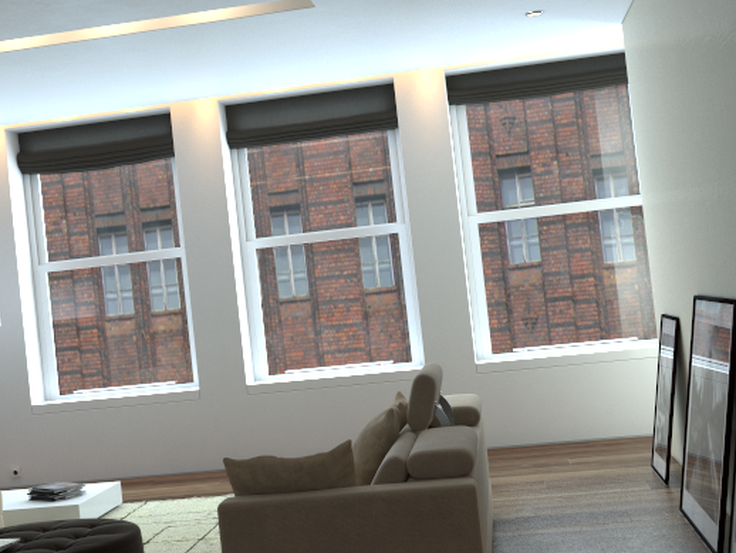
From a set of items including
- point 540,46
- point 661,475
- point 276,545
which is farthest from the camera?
point 540,46

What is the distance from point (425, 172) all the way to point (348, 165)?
76 cm

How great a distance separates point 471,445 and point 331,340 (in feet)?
17.4

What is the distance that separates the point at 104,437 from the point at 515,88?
438 centimetres

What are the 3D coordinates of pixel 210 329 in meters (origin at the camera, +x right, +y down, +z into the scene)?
(-1.28, 0.43, 10.19)

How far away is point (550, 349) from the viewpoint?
33.6ft

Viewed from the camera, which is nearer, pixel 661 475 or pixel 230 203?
pixel 661 475

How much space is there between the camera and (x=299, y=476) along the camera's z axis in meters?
4.93

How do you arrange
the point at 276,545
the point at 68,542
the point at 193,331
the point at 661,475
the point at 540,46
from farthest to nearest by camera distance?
the point at 193,331 → the point at 540,46 → the point at 661,475 → the point at 68,542 → the point at 276,545

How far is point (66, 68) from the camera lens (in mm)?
8144

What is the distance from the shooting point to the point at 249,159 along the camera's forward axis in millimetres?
10541

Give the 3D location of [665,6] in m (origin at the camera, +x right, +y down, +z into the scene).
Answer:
(1.58, -1.44, 6.85)

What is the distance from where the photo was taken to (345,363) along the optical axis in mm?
10419

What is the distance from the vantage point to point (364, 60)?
30.0 ft

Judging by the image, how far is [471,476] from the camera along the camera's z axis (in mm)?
4985

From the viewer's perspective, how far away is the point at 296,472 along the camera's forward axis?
4925 mm

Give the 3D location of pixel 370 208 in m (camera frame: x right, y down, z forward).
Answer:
(0.01, -0.56, 10.44)

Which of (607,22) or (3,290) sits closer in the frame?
(607,22)

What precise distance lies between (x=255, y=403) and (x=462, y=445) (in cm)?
524

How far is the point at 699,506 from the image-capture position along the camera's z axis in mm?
6288

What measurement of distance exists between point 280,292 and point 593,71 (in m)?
3.08

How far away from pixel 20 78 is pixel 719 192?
4.70 m

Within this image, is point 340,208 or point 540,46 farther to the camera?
point 340,208
